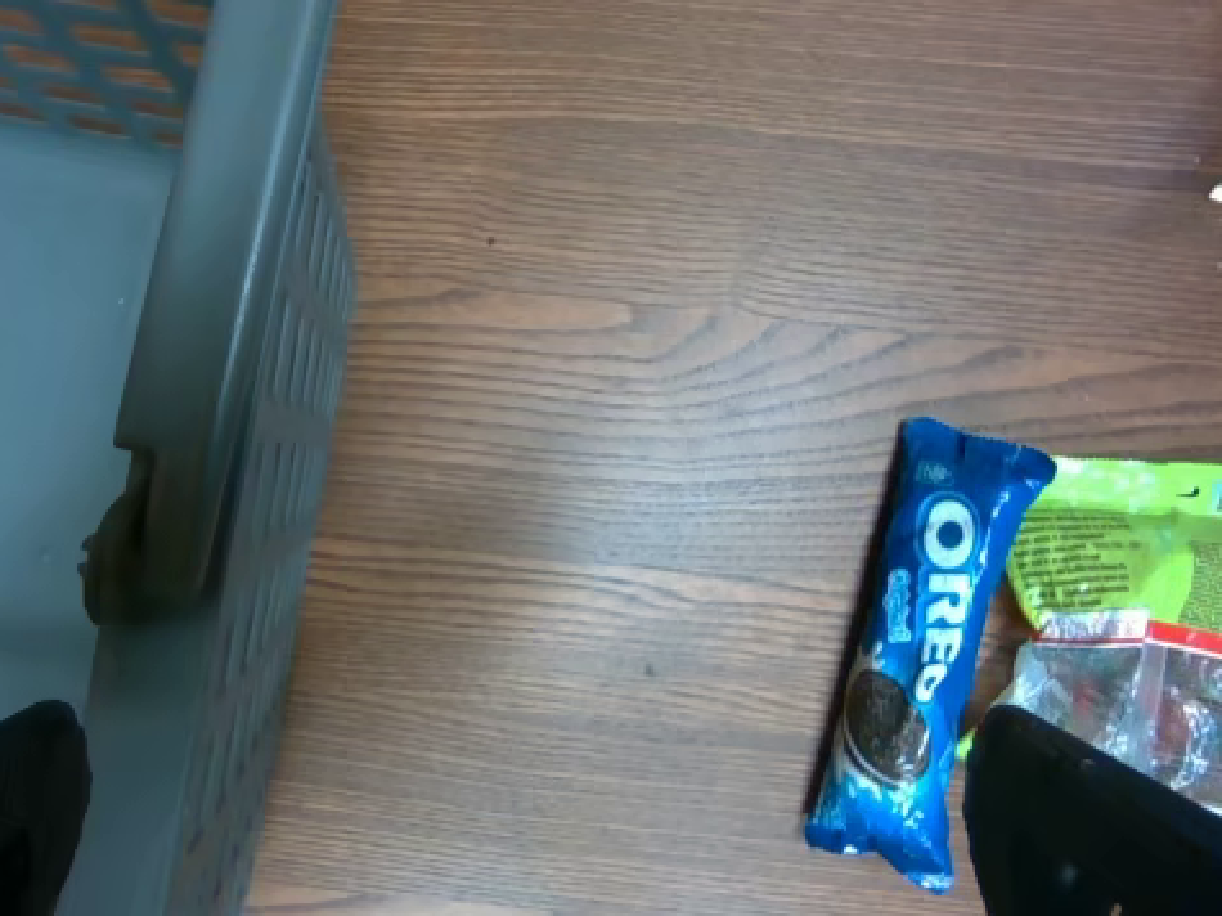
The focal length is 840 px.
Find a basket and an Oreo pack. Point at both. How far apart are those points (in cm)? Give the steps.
Basket: at (24, 250), depth ≈ 38.2 cm
Oreo pack: at (971, 479), depth ≈ 36.4 cm
Difference across the image ≈ 43.9 cm
Depth difference = 38.2 - 36.4 = 1.8 cm
Straight-line distance = sqrt(difference across the image^2 + depth difference^2) = sqrt(43.9^2 + 1.8^2) = 43.9 cm
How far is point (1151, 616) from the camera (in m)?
0.355
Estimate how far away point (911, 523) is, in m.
0.372
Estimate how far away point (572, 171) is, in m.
0.394
